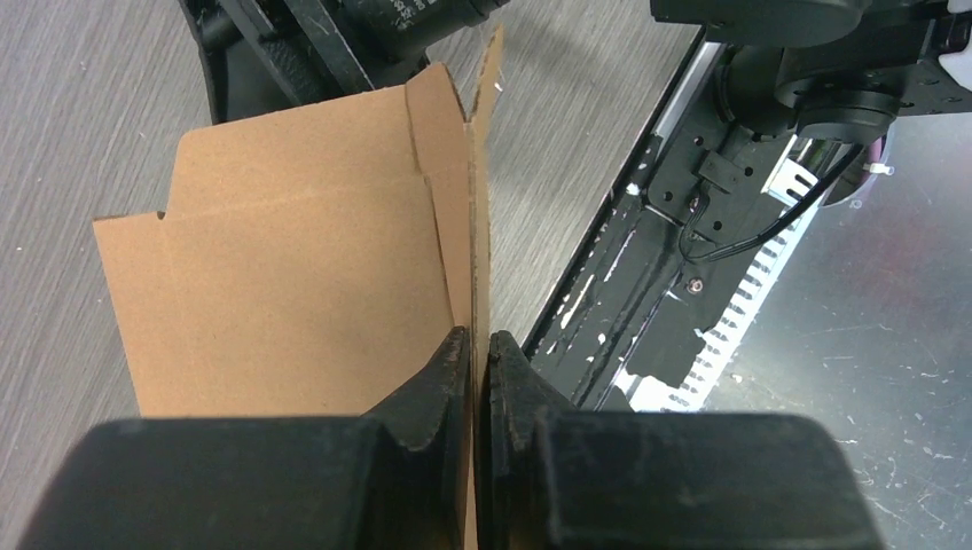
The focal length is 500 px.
how far left-right is the cardboard @ (302,277) relative to the hand
In cm, please. Just the number. Positive means left.
=> +5.6
What's the remaining forward stroke to the cardboard @ (302,277)? In cm, please. Just the number.
=> 1.9
